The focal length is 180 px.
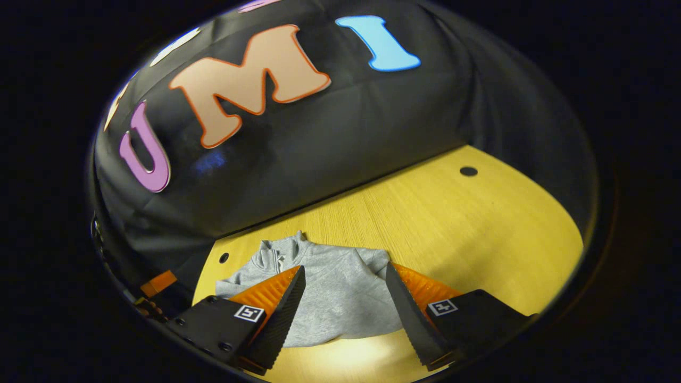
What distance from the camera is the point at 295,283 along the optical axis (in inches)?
4.36

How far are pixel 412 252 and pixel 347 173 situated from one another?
292mm

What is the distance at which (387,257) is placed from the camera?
29.8cm

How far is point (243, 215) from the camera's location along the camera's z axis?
51.9cm

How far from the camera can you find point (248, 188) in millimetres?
459

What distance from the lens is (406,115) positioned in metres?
0.385

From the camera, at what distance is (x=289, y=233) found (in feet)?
1.645

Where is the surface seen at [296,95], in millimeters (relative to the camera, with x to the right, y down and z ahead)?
(-107, -270, 330)

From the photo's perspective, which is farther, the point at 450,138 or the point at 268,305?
the point at 450,138

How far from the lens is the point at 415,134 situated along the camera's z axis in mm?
424

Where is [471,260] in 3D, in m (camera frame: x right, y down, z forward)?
(0.239, 0.135, 0.226)

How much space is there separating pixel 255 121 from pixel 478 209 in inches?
23.28

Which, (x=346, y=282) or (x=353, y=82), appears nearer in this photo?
(x=346, y=282)

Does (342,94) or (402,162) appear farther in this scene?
(402,162)

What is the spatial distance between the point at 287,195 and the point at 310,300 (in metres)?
0.341

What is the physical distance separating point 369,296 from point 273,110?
0.483m

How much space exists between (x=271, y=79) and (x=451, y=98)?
1.700 feet

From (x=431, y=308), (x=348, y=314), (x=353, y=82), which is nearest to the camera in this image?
(x=431, y=308)

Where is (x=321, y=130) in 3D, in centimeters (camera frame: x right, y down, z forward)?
(-5.1, -18.3, 39.4)

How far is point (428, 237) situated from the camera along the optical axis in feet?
1.035

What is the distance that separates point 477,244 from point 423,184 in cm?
26.3

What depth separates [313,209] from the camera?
1.840 ft

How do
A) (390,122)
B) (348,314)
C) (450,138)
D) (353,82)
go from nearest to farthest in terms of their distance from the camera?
(348,314) < (353,82) < (390,122) < (450,138)
